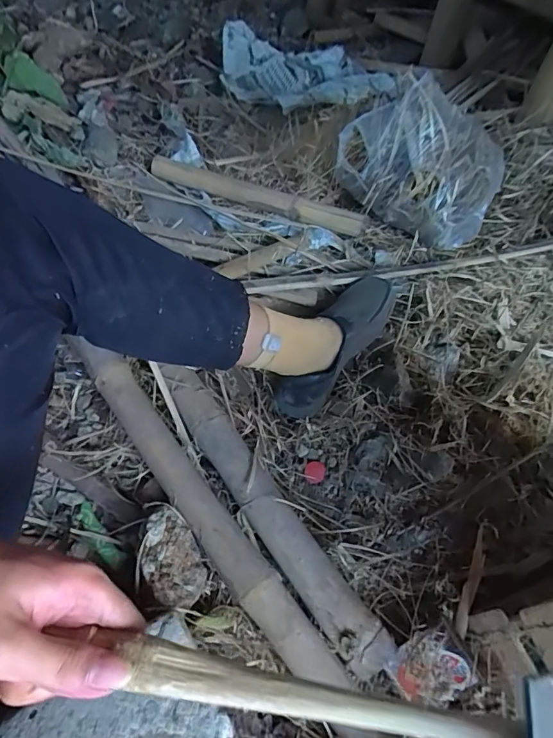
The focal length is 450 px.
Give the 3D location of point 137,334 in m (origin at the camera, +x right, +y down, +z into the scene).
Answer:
(-0.147, -0.037, 0.480)

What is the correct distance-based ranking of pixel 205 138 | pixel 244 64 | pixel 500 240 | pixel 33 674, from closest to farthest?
1. pixel 33 674
2. pixel 500 240
3. pixel 205 138
4. pixel 244 64

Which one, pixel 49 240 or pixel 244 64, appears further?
pixel 244 64

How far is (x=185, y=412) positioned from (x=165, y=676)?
1.332ft

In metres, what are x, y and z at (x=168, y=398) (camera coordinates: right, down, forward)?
(-0.147, 0.040, 0.615)

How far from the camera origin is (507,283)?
0.805 metres

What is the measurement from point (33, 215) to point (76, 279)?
2.37 inches

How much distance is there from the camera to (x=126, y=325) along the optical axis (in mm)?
464

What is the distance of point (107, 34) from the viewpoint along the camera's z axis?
1.269 meters

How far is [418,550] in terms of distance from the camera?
593 mm

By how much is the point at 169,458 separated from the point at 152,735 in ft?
0.897

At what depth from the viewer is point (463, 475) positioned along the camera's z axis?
661 mm

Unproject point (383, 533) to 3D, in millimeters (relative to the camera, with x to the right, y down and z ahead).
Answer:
(141, 216, 596)

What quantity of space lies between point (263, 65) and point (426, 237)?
0.739 meters

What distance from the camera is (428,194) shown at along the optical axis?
796 mm

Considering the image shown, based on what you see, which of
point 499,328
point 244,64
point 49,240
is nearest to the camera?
point 49,240

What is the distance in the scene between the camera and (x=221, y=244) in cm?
79.1

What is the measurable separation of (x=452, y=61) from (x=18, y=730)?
1.806 m

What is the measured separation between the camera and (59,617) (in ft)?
0.739

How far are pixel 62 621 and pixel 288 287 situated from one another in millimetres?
582

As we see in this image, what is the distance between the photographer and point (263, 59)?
1200mm

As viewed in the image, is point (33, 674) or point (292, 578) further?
point (292, 578)

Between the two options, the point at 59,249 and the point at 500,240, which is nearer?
the point at 59,249
